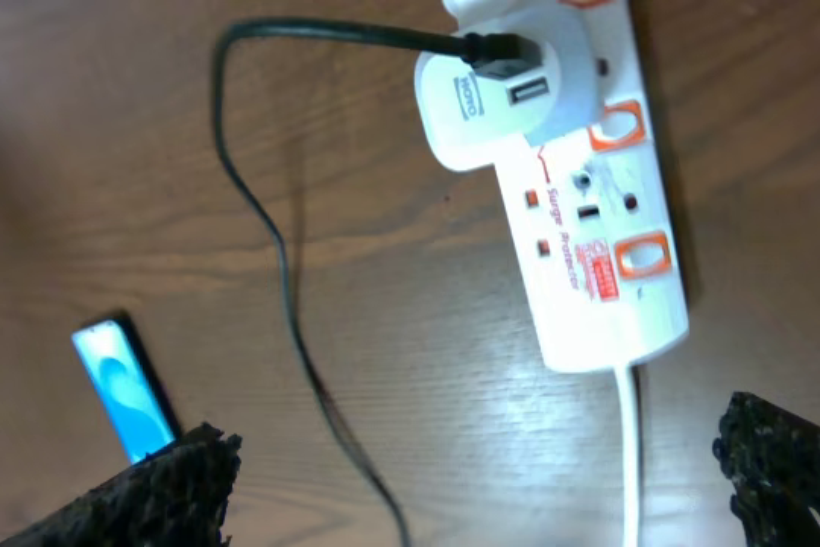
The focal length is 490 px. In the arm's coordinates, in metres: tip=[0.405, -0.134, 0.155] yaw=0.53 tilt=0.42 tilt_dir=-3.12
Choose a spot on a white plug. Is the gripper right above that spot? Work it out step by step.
White plug: pixel (483, 113)
Spot straight below the gripper: (567, 286)
Gap right in the picture ≈ -0.028 m
Gap up in the picture ≈ 0.071 m
Picture right, in the arm's axes = (cos(yaw), sin(yaw)) = (cos(0.53), sin(0.53)) = (0.863, 0.506)
Picture up, in the arm's axes = (-sin(yaw), cos(yaw)) = (-0.506, 0.863)
Move = gap right × picture right + gap up × picture up = -0.028 × (0.863, 0.506) + 0.071 × (-0.506, 0.863) = (-0.060, 0.047) m
New position = tip + move = (0.405, -0.134) + (-0.060, 0.047) = (0.345, -0.087) m
Length of the move = √((-0.060)² + 0.047²) = 0.076 m
Lined up (within 0.02 m)? 0.076 ≥ 0.02, so no
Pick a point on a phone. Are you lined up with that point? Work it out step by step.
Phone: pixel (105, 341)
Spot straight below the gripper: (567, 286)
Gap right in the picture ≈ -0.367 m
Gap up in the picture ≈ -0.090 m
Picture right, in the arm's axes = (cos(yaw), sin(yaw)) = (cos(0.53), sin(0.53)) = (0.863, 0.506)
Picture up, in the arm's axes = (-sin(yaw), cos(yaw)) = (-0.506, 0.863)
Move = gap right × picture right + gap up × picture up = -0.367 × (0.863, 0.506) + (-0.090) × (-0.506, 0.863) = (-0.271, -0.263) m
New position = tip + move = (0.405, -0.134) + (-0.271, -0.263) = (0.134, -0.397) m
Length of the move = √((-0.271)² + (-0.263)²) = 0.378 m
Lined up (within 0.02 m)? 0.378 ≥ 0.02, so no
